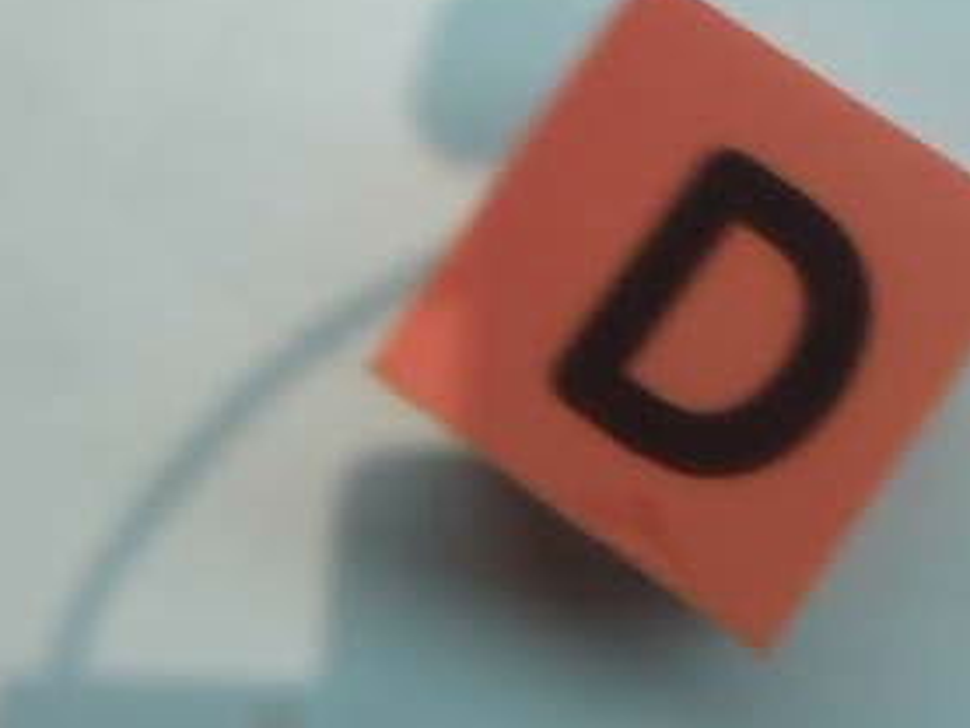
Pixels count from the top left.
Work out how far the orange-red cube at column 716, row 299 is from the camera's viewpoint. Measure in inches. 6.3 in
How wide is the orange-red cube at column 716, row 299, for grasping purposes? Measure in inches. 1.9 in
